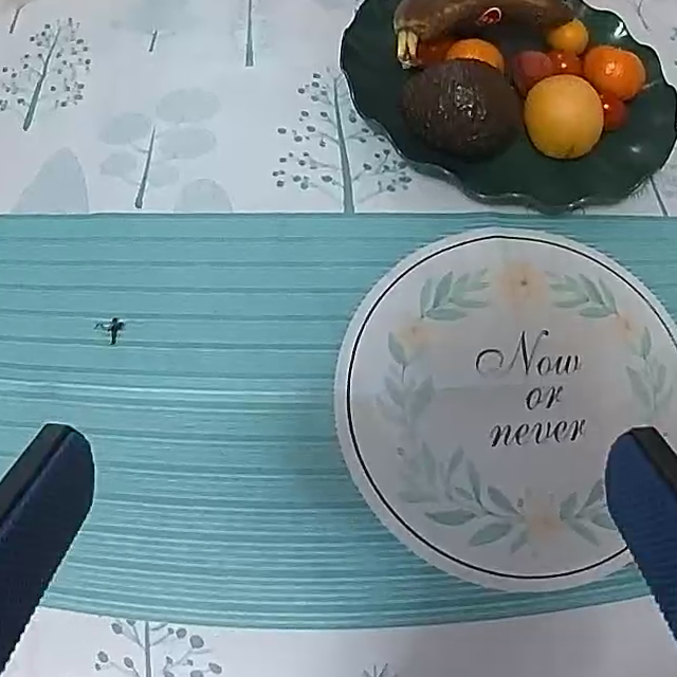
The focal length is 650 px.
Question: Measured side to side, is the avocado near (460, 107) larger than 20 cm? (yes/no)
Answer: No.

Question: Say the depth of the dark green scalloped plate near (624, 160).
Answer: Approximately 40.0 cm.

